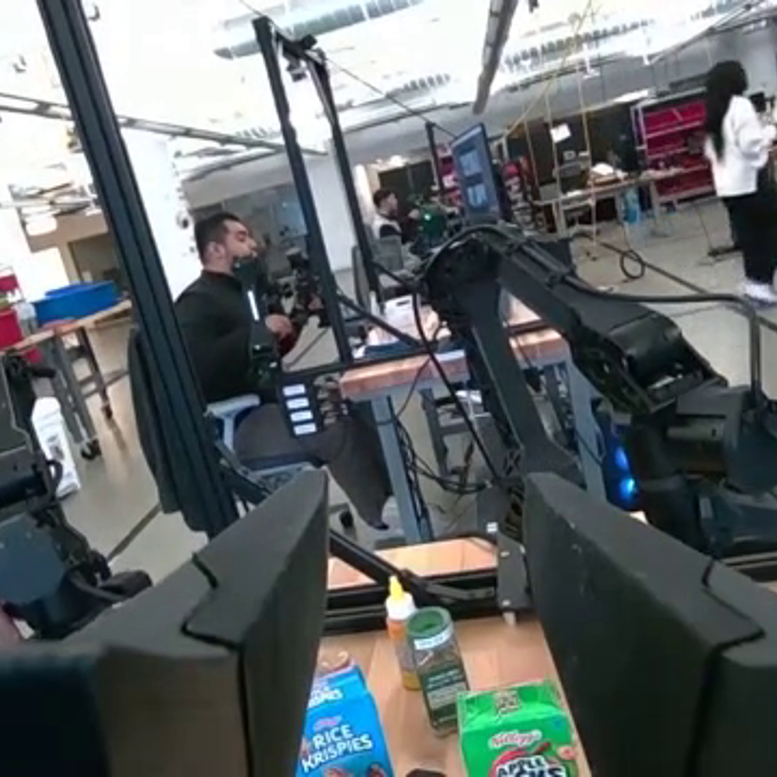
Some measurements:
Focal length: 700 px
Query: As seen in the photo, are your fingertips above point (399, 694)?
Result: Yes.
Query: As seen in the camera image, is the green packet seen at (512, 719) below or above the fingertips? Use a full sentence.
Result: The green packet seen at (512, 719) appears below the fingertips in the camera image.
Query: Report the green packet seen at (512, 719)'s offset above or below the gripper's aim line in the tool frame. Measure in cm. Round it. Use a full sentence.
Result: The up/down offset of the green packet seen at (512, 719) from the tool axis, in gripper coordinates, is 32 cm down.
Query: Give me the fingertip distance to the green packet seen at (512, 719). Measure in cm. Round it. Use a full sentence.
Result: The distance separating the green packet seen at (512, 719) from the fingertips is 43 cm.
